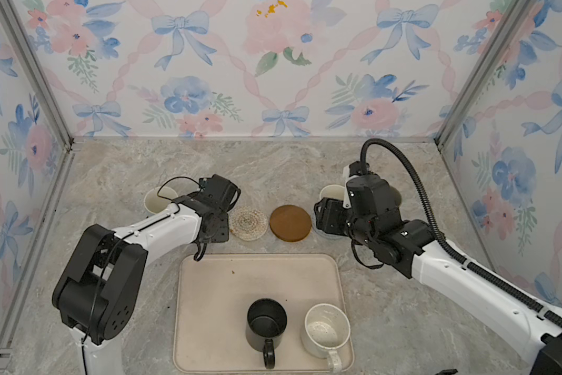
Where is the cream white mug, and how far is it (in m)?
(329, 191), 1.107 m
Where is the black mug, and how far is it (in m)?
(266, 322), 0.859 m
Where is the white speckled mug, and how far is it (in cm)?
(327, 327), 85.1 cm
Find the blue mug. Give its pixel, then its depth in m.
(163, 195), 0.713 m
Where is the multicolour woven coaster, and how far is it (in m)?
(249, 224), 1.026 m
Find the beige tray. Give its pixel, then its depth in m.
(215, 292), 0.931 m
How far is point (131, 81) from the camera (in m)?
1.103
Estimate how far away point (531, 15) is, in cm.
90.7
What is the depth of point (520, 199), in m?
0.934
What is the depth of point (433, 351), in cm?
84.0
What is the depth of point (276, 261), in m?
0.970
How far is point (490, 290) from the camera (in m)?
0.491
